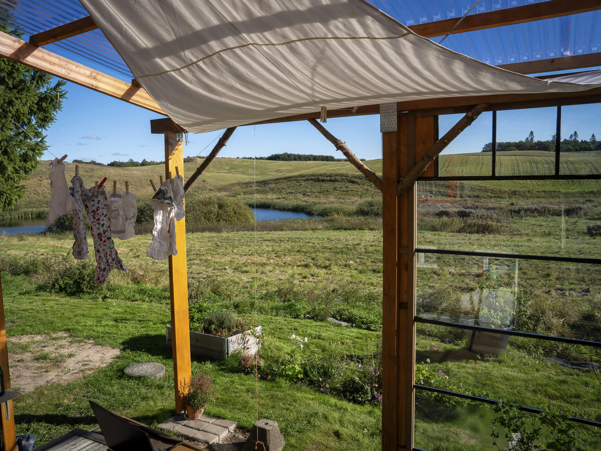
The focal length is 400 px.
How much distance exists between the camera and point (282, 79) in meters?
1.77

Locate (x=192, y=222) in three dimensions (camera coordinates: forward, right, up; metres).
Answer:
(13.57, -3.69, 0.09)

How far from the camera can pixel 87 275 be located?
8566 mm

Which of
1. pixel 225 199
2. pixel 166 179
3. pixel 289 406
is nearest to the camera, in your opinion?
pixel 166 179

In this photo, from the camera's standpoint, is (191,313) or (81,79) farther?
(191,313)

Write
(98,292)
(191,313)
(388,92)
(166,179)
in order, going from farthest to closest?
(98,292) > (191,313) > (166,179) > (388,92)

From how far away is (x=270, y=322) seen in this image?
8.05 m

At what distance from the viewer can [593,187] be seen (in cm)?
238

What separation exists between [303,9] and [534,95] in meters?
1.75

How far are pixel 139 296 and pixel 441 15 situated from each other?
27.3 feet

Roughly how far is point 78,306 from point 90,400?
4.55 metres

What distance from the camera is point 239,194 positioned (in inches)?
566

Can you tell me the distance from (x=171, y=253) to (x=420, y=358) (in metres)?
1.94

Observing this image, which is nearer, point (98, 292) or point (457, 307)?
point (457, 307)

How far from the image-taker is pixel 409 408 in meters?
2.76

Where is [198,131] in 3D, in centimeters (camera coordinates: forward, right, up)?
(288, -74, 68)

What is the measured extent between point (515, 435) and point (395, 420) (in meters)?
0.71

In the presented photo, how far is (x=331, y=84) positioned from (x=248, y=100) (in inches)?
19.3

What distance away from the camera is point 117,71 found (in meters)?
3.27

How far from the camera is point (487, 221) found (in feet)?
9.55

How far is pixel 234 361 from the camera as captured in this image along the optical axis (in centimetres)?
525

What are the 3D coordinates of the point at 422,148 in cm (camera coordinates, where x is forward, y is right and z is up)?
(268, 80, 51)

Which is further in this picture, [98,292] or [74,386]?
[98,292]
